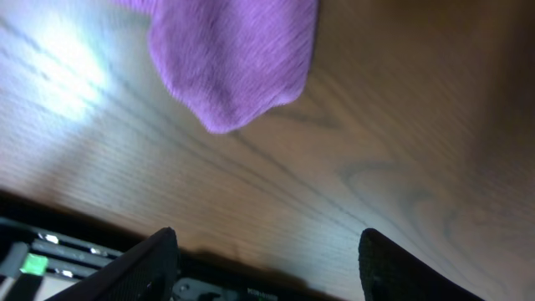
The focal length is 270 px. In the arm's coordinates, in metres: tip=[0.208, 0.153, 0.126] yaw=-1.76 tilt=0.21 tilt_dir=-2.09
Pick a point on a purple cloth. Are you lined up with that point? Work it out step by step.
Purple cloth: at (231, 45)
Spot straight below the gripper: (234, 124)
Gap right in the image ≈ 0.001 m
Gap up in the image ≈ 0.052 m
Image right, in the arm's axes = (cos(yaw), sin(yaw)) = (cos(-1.76), sin(-1.76)) = (-0.188, -0.982)
Image up, in the arm's axes = (-sin(yaw), cos(yaw)) = (0.982, -0.188)
Move = gap right × image right + gap up × image up = 0.001 × (-0.188, -0.982) + 0.052 × (0.982, -0.188) = (0.051, -0.011) m
New position = tip + move = (0.208, 0.153) + (0.051, -0.011) = (0.259, 0.142) m
Length of the move = √(0.051² + (-0.011)²) = 0.052 m
Lined up (within 0.02 m)? 0.052 ≥ 0.02, so no
